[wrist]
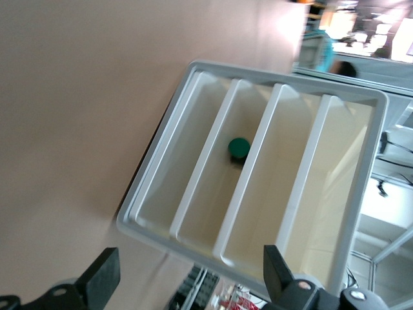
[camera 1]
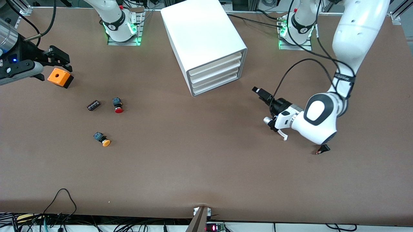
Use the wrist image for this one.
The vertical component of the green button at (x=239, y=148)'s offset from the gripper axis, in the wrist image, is 5.4 centimetres up.
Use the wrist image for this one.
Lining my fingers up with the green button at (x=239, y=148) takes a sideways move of 6.5 centimetres right.
